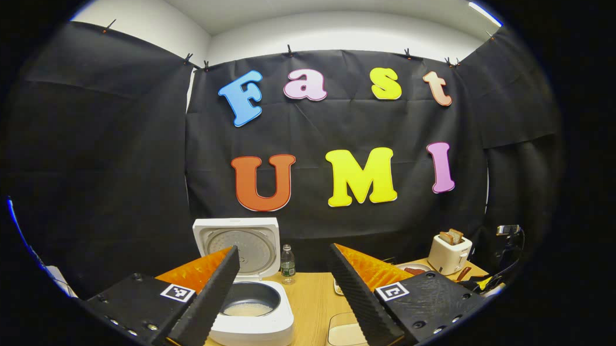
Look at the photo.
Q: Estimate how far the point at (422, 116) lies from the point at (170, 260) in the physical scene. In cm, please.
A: 148.7
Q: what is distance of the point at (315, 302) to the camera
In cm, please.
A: 48.2
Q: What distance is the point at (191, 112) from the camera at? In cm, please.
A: 81.9
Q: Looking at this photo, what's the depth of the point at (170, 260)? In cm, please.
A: 60.0
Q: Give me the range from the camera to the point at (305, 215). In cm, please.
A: 81.3
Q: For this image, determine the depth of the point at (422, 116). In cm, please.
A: 81.4
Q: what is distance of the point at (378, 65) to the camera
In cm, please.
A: 85.1
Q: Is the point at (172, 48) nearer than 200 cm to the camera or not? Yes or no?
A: Yes.
